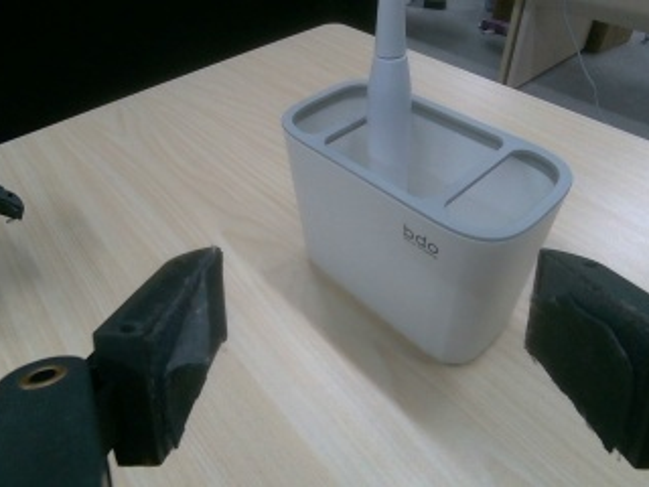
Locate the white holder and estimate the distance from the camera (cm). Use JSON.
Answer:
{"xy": [424, 230], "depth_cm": 19.3}

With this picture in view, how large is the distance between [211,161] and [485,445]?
325mm

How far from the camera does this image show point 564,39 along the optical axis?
186.7 centimetres

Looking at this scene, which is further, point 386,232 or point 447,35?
point 447,35

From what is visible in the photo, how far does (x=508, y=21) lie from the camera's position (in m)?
2.15

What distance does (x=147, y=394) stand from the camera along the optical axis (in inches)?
2.61

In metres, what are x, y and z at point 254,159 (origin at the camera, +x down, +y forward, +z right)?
(-0.079, 0.414, -0.065)

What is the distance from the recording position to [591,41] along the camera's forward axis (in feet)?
6.64

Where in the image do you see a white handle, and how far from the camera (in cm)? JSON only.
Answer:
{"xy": [390, 92], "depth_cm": 21.8}

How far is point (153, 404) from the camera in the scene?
67 millimetres

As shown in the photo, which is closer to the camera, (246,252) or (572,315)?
(572,315)

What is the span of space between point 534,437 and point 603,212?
0.20 m

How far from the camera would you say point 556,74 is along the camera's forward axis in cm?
189.7

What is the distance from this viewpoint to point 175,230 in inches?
14.02

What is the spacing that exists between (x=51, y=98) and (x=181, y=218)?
1.305 feet

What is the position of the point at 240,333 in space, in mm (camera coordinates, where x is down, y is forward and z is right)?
(59, 287, -54)

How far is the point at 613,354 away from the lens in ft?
0.23

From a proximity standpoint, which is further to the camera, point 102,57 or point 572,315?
point 102,57
